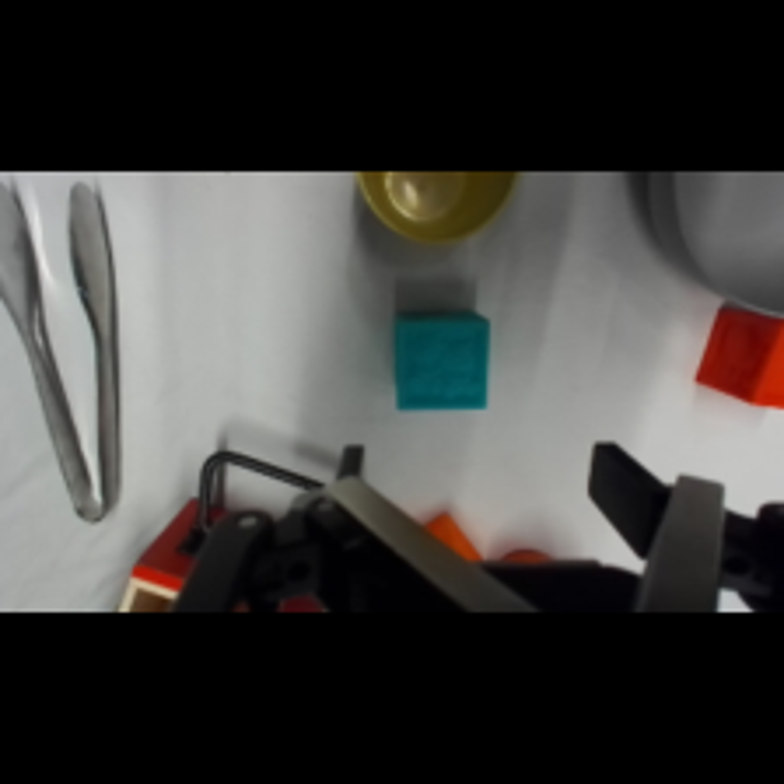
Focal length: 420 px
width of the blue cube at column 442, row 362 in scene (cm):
5.5
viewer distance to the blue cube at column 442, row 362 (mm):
257
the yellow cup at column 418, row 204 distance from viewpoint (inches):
10.8
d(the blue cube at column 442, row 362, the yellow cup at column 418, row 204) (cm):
10.7
